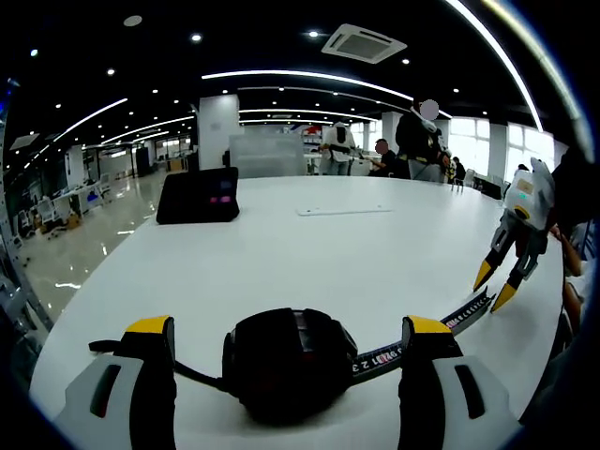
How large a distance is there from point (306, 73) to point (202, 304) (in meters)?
4.578

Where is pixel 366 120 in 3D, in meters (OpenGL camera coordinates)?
(2.190, 3.336, -5.187)

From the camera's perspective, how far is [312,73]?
128.20 inches

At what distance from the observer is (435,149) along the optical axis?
1.143 m

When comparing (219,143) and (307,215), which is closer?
(307,215)

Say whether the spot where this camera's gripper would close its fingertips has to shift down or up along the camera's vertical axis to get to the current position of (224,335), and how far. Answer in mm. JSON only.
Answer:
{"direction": "down", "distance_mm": 52}

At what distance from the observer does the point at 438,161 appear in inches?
45.78

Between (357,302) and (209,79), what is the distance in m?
5.066

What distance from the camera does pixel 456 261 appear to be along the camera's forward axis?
289 millimetres

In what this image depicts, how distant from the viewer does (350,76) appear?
3.315 meters

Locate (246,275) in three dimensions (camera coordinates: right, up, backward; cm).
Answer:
(-7.1, -6.7, -27.6)

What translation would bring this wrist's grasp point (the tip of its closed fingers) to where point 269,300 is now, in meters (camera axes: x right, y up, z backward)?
(-0.035, -0.030, -0.117)

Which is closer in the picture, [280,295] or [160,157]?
[280,295]

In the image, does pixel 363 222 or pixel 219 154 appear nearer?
pixel 363 222

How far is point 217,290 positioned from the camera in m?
0.241

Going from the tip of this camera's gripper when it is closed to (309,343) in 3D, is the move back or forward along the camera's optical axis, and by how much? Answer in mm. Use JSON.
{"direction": "back", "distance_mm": 30}

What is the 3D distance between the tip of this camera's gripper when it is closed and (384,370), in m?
0.103

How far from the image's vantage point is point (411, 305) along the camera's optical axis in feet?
0.700

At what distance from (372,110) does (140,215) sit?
687.6 cm

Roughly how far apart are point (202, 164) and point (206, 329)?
5159 mm

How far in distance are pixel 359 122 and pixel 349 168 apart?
328.6 centimetres

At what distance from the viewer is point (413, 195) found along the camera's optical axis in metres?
0.767

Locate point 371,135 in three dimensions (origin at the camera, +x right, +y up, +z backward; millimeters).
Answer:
(2326, 2830, -5233)

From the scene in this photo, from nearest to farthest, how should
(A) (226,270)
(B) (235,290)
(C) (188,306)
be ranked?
(C) (188,306) < (B) (235,290) < (A) (226,270)

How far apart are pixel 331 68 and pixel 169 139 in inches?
192.24

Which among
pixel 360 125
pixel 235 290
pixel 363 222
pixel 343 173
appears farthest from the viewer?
pixel 360 125

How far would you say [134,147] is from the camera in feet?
14.286
